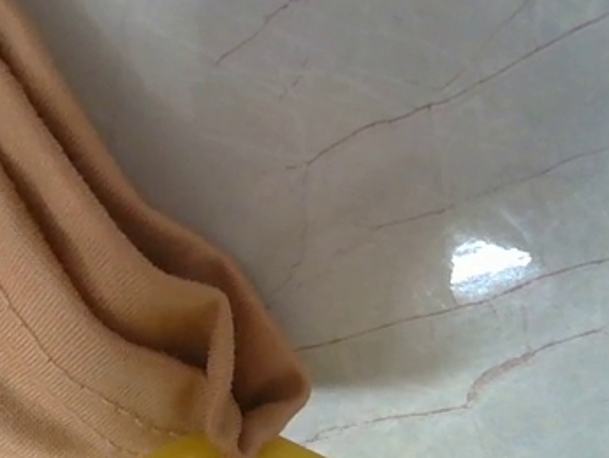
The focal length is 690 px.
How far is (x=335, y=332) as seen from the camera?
0.096 meters

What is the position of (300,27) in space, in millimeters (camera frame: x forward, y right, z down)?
(76, -1, -22)

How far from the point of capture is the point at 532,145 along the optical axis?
8.0cm

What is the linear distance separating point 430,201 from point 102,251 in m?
0.040

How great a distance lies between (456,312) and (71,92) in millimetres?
56

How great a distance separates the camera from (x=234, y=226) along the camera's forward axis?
89 millimetres

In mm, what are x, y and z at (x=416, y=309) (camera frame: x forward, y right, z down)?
(92, 14, 10)

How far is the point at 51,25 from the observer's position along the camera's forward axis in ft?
0.256

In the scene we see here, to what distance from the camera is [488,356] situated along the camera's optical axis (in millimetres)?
95

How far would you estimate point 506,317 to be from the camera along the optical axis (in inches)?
3.61

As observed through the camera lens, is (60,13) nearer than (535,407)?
Yes

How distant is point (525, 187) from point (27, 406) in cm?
7.1

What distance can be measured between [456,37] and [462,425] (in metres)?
0.055

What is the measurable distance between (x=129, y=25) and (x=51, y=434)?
0.187 ft

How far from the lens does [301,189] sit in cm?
8.6

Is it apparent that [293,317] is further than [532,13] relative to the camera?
Yes

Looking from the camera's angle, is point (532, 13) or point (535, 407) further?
point (535, 407)

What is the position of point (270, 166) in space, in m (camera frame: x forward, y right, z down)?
(0.084, -0.004, -0.008)

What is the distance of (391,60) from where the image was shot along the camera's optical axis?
0.252ft

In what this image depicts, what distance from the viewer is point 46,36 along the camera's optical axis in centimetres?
7.9

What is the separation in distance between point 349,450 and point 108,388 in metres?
0.039
